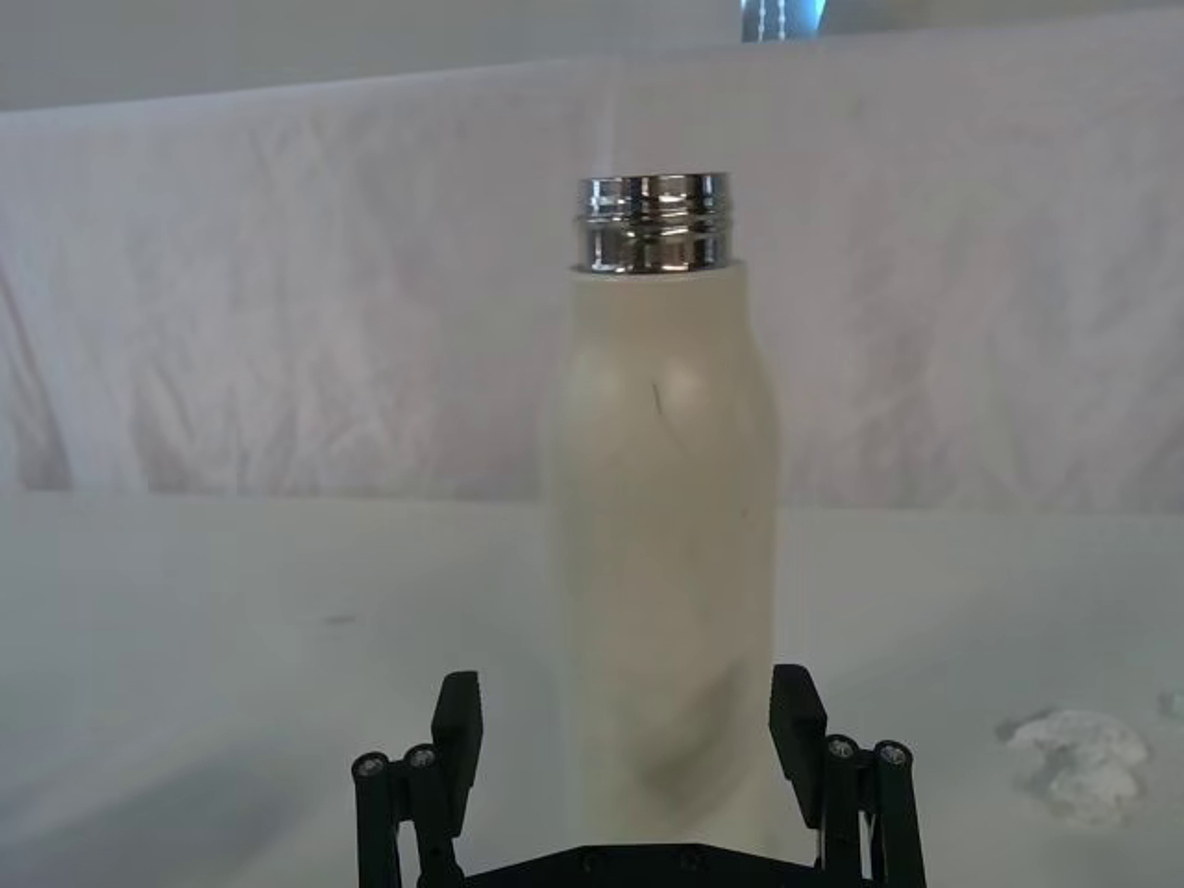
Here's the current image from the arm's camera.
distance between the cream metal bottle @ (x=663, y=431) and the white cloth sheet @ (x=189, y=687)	32.6 centimeters.
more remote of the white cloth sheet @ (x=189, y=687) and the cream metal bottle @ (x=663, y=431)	The white cloth sheet.
